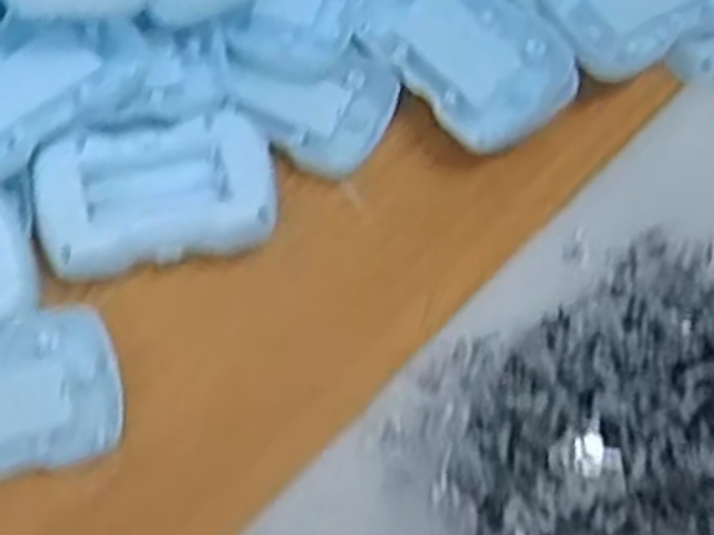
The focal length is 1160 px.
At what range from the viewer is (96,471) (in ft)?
1.326

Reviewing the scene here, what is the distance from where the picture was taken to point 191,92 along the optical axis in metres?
0.458

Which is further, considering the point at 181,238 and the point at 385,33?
the point at 385,33

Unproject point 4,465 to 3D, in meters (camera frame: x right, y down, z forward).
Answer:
(-0.119, 0.067, 0.390)

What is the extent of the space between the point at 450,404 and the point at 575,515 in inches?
2.46

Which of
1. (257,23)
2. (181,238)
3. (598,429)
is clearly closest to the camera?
(598,429)

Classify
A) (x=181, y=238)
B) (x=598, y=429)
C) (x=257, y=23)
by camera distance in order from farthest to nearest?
(x=257, y=23)
(x=181, y=238)
(x=598, y=429)

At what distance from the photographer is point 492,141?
46.5 centimetres

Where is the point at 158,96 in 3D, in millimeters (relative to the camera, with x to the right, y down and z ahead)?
(-77, -67, 450)

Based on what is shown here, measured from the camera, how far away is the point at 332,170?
0.471 meters

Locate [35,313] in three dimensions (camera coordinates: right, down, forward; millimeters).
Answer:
(-114, 16, 409)

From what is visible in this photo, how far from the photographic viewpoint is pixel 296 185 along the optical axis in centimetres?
46.9

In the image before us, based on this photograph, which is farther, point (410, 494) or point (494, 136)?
point (494, 136)

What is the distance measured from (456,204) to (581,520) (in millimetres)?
150

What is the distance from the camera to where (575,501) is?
37.8 cm

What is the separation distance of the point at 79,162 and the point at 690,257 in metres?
0.236

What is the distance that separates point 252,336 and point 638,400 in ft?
0.476

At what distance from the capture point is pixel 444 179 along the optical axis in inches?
18.84

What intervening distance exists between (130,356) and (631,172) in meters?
0.214

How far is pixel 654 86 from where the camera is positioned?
0.515 m

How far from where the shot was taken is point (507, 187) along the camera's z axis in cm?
48.6

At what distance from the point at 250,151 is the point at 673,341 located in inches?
6.68

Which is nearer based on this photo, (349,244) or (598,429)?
(598,429)
